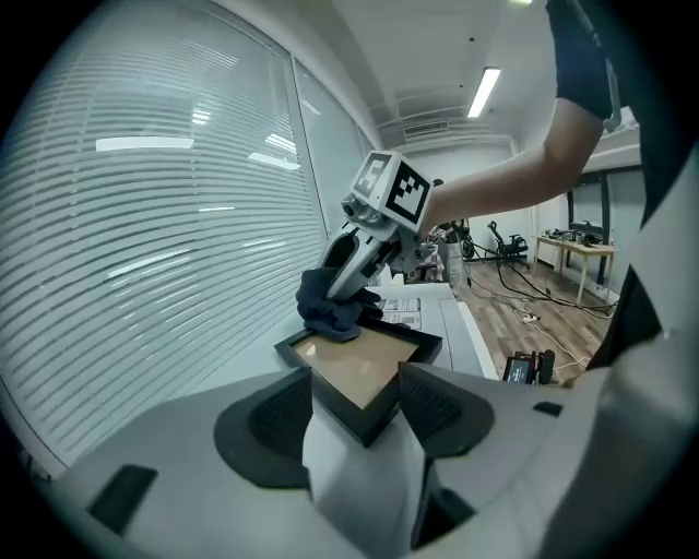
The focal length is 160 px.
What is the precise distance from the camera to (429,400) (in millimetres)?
81

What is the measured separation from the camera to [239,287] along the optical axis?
384 mm

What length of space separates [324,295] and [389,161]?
0.17 m

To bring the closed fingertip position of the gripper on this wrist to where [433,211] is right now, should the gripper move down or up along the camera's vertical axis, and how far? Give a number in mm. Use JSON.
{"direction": "up", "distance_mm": 157}

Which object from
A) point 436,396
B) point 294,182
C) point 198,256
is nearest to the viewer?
point 436,396

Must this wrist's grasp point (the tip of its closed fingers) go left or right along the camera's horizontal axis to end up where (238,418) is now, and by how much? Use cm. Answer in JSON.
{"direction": "left", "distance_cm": 5.0}

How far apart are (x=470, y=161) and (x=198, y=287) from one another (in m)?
4.33

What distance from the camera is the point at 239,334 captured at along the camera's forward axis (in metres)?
0.36

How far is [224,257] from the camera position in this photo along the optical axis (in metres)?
0.35

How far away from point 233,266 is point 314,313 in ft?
1.00

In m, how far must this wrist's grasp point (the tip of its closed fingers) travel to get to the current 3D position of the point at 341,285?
0.11

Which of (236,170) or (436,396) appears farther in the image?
(236,170)

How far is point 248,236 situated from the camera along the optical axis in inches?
16.42

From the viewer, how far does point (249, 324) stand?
395mm

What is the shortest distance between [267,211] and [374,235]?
446 mm

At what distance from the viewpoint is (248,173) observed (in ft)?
1.32

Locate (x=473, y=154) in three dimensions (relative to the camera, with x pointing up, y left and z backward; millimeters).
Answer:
(2598, -2552, -2404)

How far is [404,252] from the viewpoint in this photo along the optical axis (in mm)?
204

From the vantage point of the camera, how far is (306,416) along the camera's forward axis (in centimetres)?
8.8

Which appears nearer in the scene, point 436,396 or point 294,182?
point 436,396

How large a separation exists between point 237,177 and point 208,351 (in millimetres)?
460

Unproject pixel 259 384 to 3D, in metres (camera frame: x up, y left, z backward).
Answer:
(-0.056, 0.048, -0.074)

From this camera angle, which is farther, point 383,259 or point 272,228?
point 272,228

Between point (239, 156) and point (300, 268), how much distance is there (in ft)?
1.40

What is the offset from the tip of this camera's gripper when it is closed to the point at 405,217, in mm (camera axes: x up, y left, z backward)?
(122, -54, -59)

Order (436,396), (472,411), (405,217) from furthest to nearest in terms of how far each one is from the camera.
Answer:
(405,217) → (436,396) → (472,411)

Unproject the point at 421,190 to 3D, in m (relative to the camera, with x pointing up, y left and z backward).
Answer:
(0.102, -0.081, -0.164)
